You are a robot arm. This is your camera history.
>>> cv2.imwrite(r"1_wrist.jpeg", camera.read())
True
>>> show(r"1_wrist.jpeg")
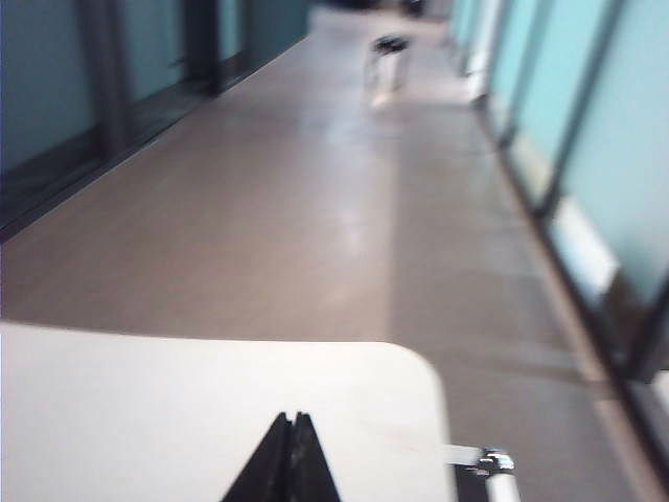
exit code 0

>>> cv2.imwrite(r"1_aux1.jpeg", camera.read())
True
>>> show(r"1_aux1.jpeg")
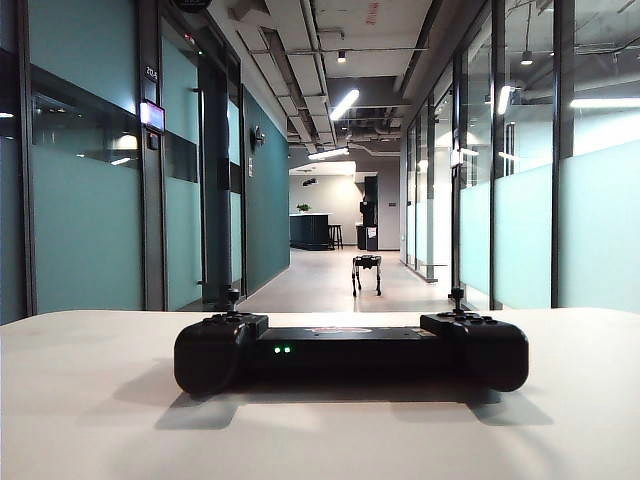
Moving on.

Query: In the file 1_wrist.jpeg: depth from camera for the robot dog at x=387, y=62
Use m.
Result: 5.16
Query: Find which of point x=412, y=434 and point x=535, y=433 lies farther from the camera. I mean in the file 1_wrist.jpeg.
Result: point x=535, y=433
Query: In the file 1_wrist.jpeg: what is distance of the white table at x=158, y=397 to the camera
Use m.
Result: 0.37
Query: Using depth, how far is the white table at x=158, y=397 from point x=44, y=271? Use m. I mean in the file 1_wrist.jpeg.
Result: 1.75
